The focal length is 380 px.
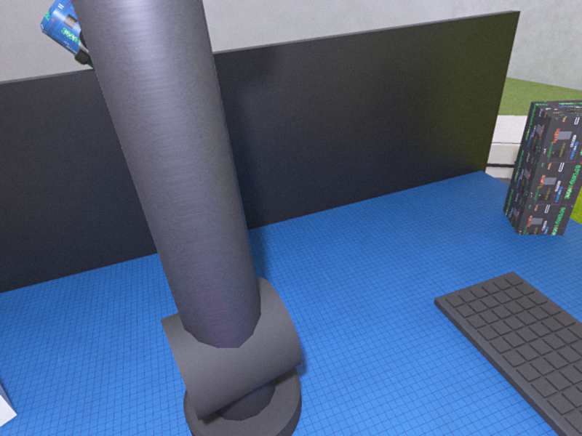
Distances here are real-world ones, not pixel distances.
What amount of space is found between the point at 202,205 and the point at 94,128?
1.225ft

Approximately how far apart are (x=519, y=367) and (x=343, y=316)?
8.03 inches

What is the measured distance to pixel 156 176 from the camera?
23.7 cm

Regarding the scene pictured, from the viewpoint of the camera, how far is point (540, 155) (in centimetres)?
55.2

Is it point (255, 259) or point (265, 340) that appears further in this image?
point (255, 259)

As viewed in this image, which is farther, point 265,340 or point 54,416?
point 54,416

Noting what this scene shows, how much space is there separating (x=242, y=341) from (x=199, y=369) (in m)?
0.039

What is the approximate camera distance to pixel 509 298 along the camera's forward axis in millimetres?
492

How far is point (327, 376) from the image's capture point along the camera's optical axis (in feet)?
1.433

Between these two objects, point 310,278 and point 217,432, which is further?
point 310,278

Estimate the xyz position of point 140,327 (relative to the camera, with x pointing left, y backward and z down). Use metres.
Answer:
(0.205, -0.522, 0.149)

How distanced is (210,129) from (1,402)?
0.399m

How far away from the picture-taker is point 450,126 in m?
0.735

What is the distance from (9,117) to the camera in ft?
1.616

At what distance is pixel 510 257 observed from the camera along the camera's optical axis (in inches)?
22.91

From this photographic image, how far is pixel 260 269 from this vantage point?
0.605m

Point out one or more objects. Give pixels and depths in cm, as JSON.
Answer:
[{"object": "box", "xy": [546, 169], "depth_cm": 56.1}]

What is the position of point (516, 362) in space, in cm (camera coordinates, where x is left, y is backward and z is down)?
(-24.4, -41.5, 15.7)
